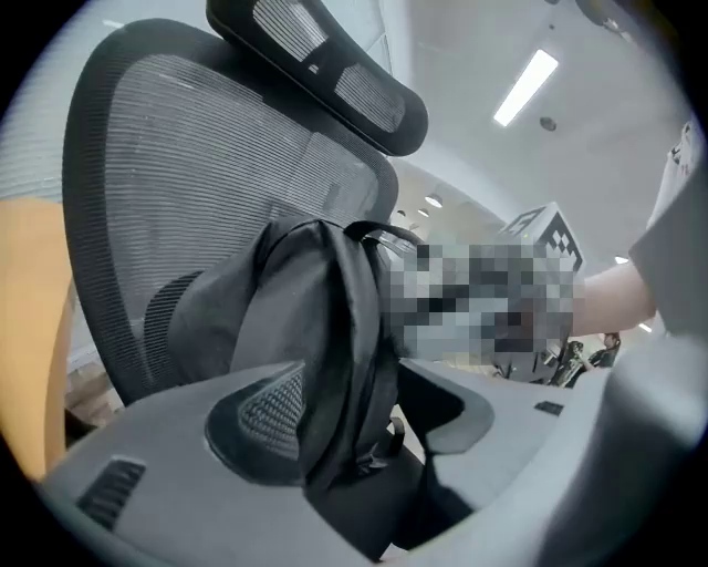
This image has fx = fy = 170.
Which one is less deep in the scene, pixel (351, 204) or pixel (422, 152)?

Pixel (351, 204)

Tell me if pixel (337, 219) is farther away than pixel (459, 207). Return a boolean.

False

Pixel (373, 146) nearer to the lens than pixel (428, 151)? Return a boolean.

True

Could you estimate how far pixel (468, 163) is from the camera, in feet? Say it as you would aloud.

Seven feet

